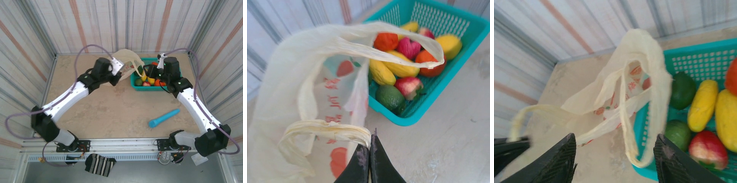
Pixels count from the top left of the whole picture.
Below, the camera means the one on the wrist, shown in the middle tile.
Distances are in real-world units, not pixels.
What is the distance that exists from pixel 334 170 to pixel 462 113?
32.5 cm

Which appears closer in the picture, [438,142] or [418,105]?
[418,105]

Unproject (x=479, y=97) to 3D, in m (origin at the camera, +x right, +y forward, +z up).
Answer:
(0.284, 0.368, -0.018)

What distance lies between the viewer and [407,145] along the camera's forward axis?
330 mm

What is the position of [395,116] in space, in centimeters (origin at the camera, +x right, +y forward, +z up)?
(4.9, 25.9, -4.6)

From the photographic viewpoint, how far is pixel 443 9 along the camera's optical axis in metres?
0.403

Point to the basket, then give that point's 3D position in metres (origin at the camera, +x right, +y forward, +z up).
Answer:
[444,23], at (0.224, 0.423, 0.194)

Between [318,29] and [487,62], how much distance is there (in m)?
0.459

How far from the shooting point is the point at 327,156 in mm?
334

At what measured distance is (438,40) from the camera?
396 millimetres

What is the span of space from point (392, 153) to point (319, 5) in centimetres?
49.2

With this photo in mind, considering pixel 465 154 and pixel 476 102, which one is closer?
pixel 465 154

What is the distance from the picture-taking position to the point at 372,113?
376 millimetres

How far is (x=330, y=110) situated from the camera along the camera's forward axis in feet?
0.875

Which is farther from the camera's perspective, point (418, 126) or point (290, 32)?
point (290, 32)

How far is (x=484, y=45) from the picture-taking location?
450mm

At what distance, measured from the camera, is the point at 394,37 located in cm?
38.9

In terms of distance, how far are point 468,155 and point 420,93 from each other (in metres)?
0.162
